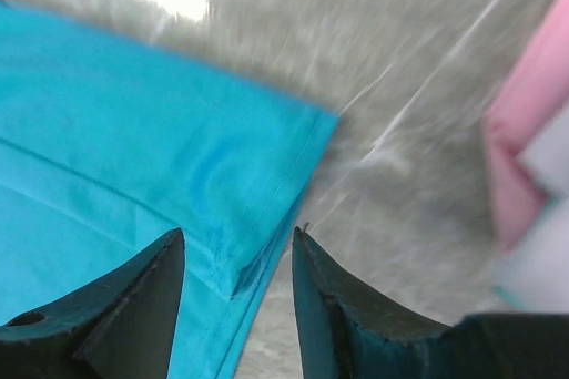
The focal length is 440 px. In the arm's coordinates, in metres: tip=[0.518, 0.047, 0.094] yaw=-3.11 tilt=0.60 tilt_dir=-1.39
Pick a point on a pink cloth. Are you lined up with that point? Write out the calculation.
Pink cloth: at (559, 58)
Going straight down, the gripper lands at: (256, 185)
Offset right in the picture ≈ 0.124 m
Offset up in the picture ≈ 0.059 m
Picture right, in the arm's axes = (cos(yaw), sin(yaw)) = (cos(-3.11), sin(-3.11)) = (-1.000, -0.032)
Picture up, in the arm's axes = (-sin(yaw), cos(yaw)) = (0.032, -1.000)
Move = offset right · picture right + offset up · picture up = 0.124 · (-1.000, -0.032) + 0.059 · (0.032, -1.000) = (-0.122, -0.063) m
Goal = tip + move = (0.518, 0.047) + (-0.122, -0.063) = (0.396, -0.016) m
Distance to move = √((-0.122)² + (-0.063)²) = 0.137 m
Lined up (within 0.02 m)? 0.137 ≥ 0.02, so no
